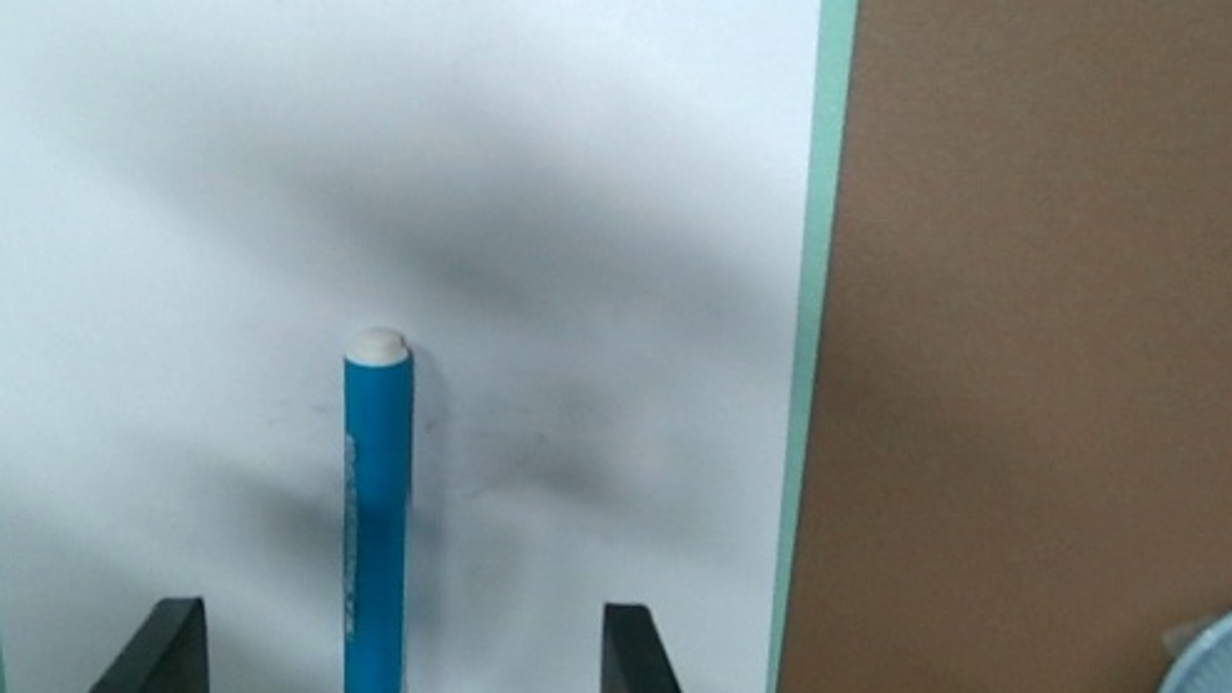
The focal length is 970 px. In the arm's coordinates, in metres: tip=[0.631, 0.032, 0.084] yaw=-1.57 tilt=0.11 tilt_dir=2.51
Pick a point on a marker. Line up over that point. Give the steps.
Marker: pixel (375, 534)
Going straight down, the gripper lands at: (450, 464)
Error right in the picture ≈ -0.018 m
Error up in the picture ≈ -0.013 m
Picture right, in the arm's axes = (cos(yaw), sin(yaw)) = (cos(-1.57), sin(-1.57)) = (0.001, -1.000)
Picture up, in the arm's axes = (-sin(yaw), cos(yaw)) = (1.000, 0.001)
Move = error right × picture right + error up × picture up = -0.018 × (0.001, -1.000) + (-0.013) × (1.000, 0.001) = (-0.013, 0.018) m
New position = tip + move = (0.631, 0.032) + (-0.013, 0.018) = (0.618, 0.050) m
Length of the move = √((-0.013)² + 0.018²) = 0.022 m
Lined up to begin with (within 0.02 m)? 0.022 ≥ 0.02, so no
